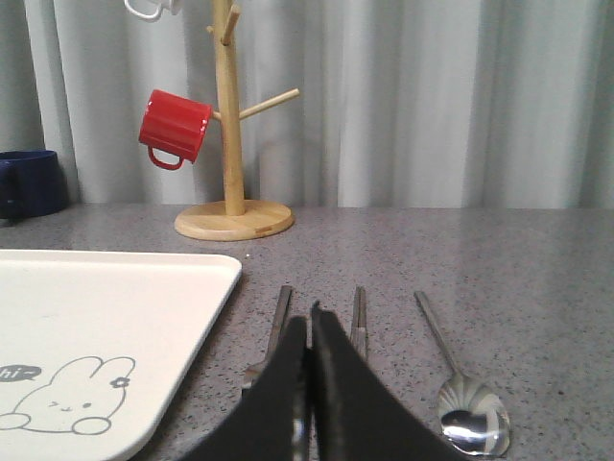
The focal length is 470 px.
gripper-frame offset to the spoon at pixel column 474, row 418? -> Head 87 mm right, 117 mm down and 103 mm forward.
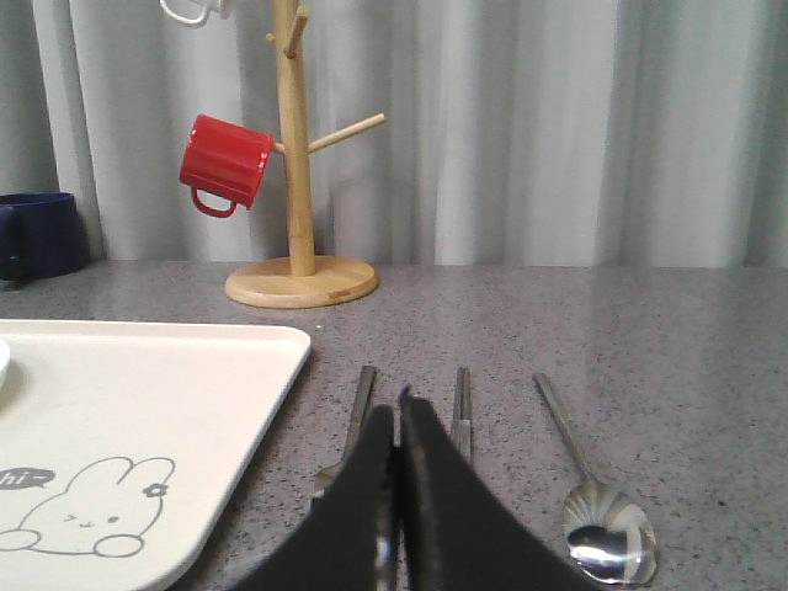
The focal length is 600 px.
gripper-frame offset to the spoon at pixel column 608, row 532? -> Head 87 mm right, 116 mm down and 104 mm forward.
